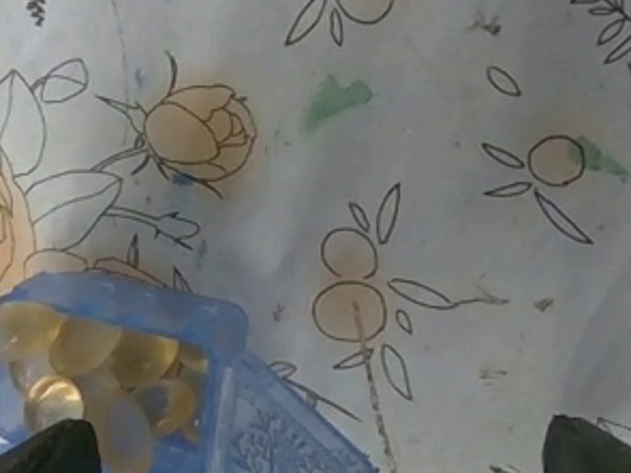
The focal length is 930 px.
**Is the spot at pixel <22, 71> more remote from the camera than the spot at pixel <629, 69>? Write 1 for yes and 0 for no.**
1

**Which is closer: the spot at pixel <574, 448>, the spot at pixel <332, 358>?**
The spot at pixel <574, 448>

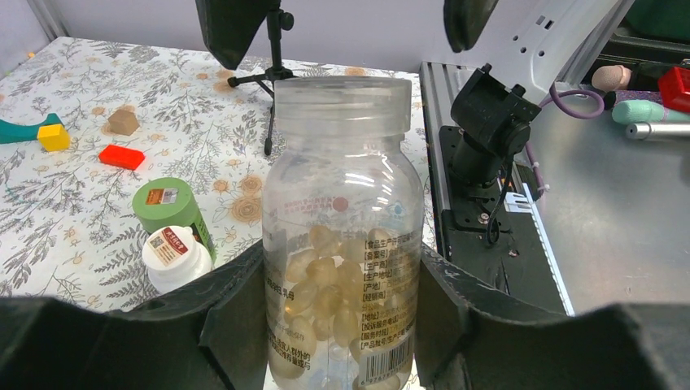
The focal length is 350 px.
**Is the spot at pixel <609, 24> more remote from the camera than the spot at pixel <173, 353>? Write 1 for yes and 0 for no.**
1

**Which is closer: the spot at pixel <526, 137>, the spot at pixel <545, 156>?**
The spot at pixel <526, 137>

